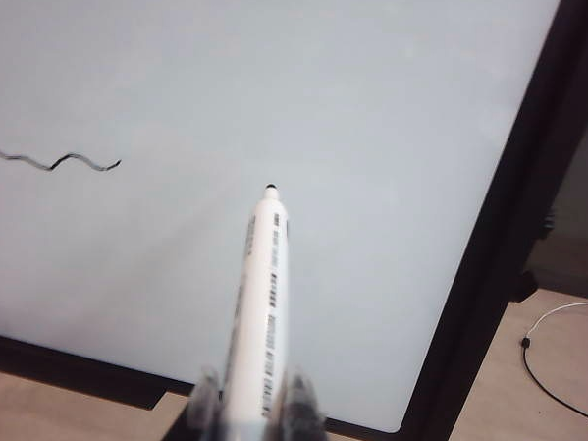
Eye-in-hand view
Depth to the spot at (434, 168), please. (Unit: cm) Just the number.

30.4

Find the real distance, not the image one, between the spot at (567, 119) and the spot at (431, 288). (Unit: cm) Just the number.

14.6

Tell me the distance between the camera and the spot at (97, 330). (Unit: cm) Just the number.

41.7

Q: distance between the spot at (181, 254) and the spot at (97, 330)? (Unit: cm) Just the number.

12.6

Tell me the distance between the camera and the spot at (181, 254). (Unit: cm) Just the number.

36.8

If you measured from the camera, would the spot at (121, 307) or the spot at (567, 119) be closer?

spot at (567, 119)

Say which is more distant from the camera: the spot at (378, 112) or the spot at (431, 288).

spot at (431, 288)

